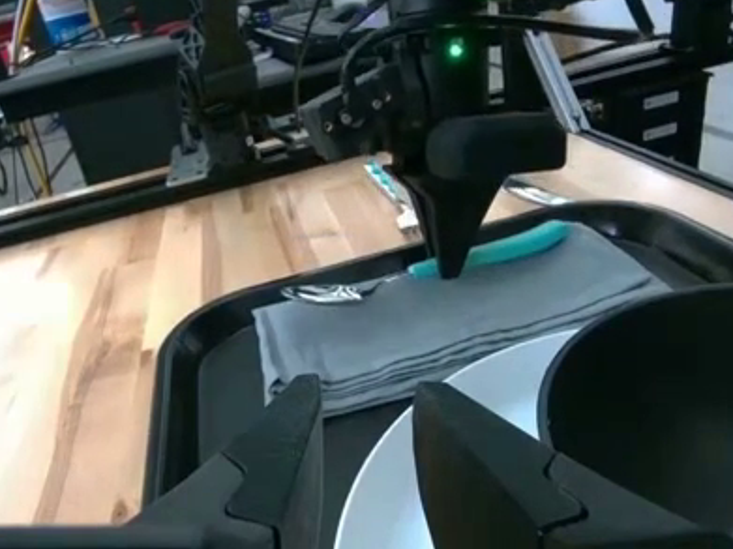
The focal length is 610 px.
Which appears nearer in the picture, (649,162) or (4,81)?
(649,162)

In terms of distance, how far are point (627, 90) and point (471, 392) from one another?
1.940 feet

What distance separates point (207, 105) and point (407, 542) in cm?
55.5

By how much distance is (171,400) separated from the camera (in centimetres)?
33.1

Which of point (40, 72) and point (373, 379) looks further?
point (40, 72)

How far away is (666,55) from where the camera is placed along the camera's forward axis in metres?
0.750

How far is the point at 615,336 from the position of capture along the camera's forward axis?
0.711 feet

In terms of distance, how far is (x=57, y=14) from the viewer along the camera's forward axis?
1.130 metres

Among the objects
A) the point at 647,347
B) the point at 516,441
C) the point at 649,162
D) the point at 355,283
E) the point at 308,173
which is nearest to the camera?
the point at 516,441

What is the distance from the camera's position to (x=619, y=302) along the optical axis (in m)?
0.371

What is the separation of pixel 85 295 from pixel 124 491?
26.3 cm

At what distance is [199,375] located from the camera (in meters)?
0.376

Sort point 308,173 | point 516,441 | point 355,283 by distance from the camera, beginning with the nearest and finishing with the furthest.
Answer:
point 516,441
point 355,283
point 308,173

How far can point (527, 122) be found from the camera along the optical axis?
1.068 ft

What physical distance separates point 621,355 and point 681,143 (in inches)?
26.91

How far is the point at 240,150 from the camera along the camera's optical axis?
2.283ft

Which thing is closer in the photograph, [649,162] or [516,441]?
[516,441]

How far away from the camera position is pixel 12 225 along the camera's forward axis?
2.212 ft

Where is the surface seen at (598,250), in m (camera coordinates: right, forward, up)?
(0.155, 0.422, 0.016)

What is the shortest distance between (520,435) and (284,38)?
89.1 cm

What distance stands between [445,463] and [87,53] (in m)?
1.112

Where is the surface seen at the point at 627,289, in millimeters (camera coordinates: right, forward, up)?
(158, 384, -10)

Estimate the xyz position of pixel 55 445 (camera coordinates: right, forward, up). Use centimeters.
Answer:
(-18.6, 34.3, -10.2)
